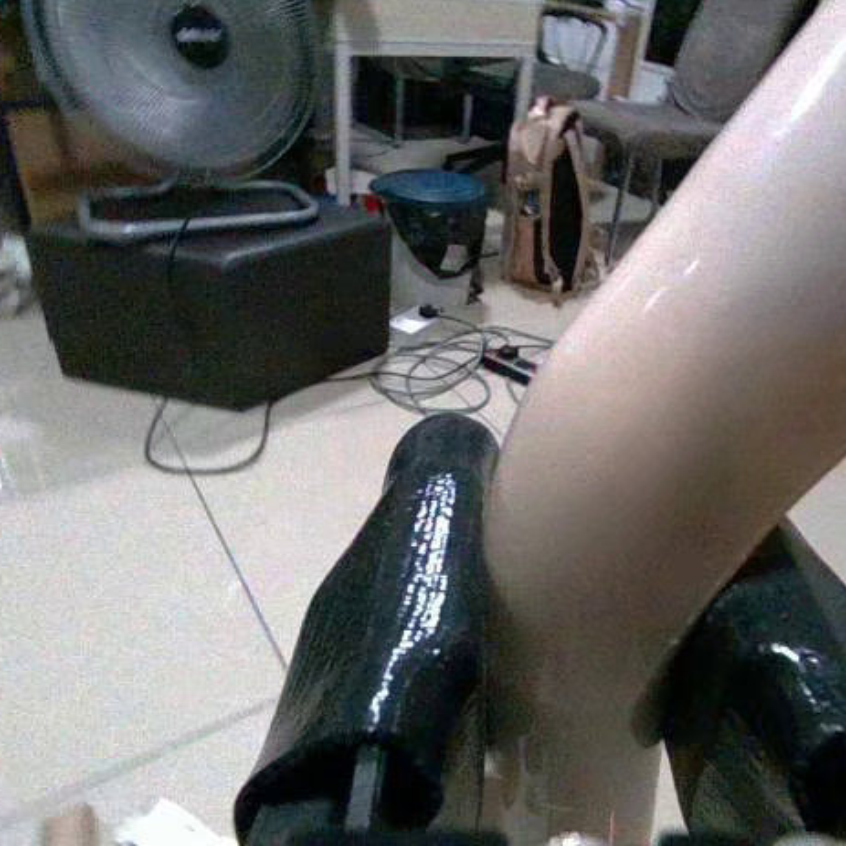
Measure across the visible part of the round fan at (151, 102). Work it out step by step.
True size ≈ 35.1 cm
Edge pixels: (62, 104), (310, 101)
Apparent size = √((310 − 62)² + (104 − 101)²) = 248 px
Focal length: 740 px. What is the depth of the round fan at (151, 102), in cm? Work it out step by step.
Distance = focal length × true size / apparent size = 740 × 35.1 / 248 = 104.7 cm
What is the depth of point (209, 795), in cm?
74.5
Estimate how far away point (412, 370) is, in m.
1.383
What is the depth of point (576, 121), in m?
1.595
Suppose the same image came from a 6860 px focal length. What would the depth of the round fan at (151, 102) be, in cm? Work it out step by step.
Distance = focal length × true size / apparent size = 6860 × 35.1 / 248 = 970.9 cm
